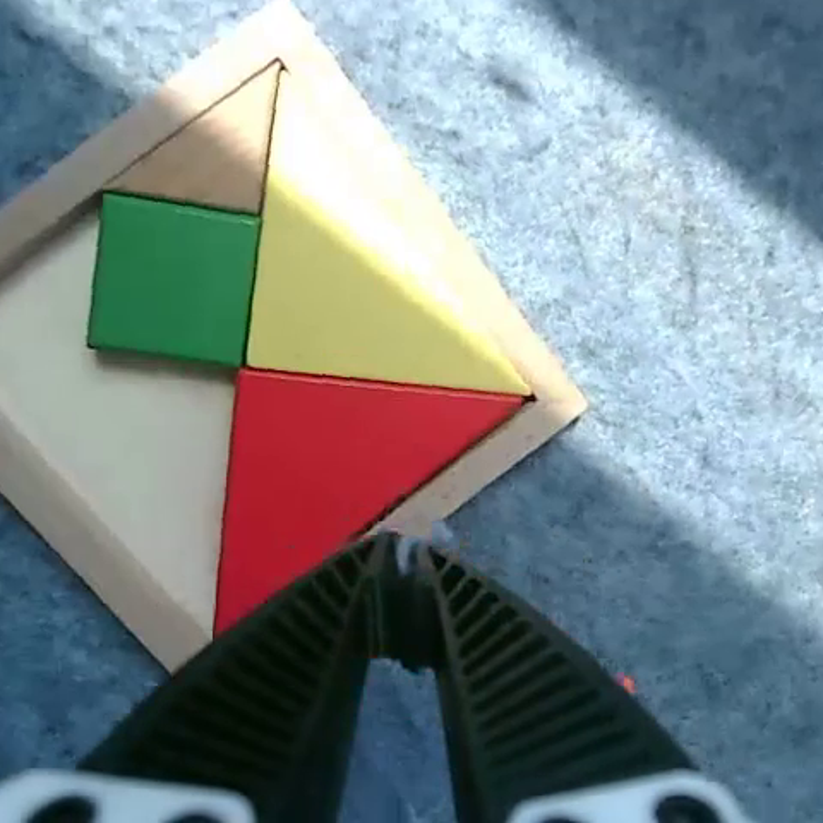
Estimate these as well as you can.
### Estimate the distance from the camera to the red triangle seen at (326, 450). Roughly is fine. Reply in plain English.
The distance between the lens and the red triangle seen at (326, 450) is 18 centimeters.

### 1.5 centimeters: is the green square seen at (175, 261) wider than that? Return a boolean.
True

